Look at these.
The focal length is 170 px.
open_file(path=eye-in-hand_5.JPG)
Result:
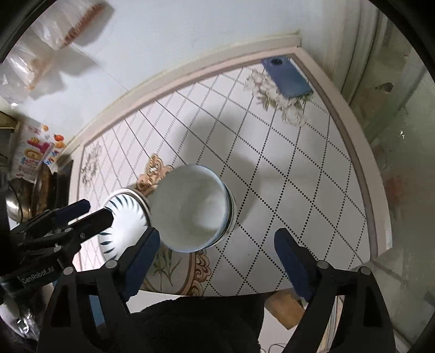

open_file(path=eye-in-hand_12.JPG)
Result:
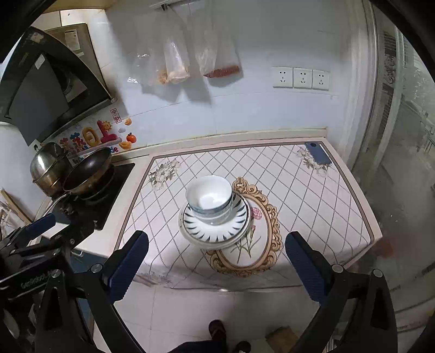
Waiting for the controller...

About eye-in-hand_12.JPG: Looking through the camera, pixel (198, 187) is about 44 cm away.
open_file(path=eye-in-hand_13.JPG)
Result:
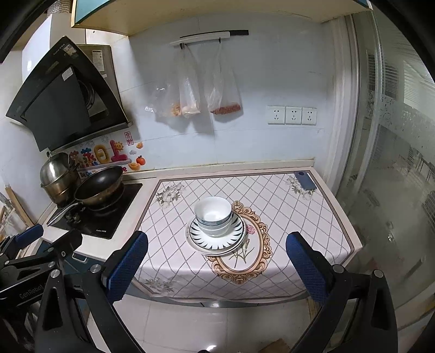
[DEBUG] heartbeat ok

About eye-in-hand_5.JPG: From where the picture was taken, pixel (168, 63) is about 36 cm away.
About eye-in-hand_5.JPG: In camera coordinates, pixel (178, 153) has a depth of 34 cm.
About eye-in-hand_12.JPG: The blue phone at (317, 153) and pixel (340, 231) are 36 cm apart.
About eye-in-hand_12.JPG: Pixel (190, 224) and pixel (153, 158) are 48 cm apart.
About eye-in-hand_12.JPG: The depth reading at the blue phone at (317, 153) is 60 cm.
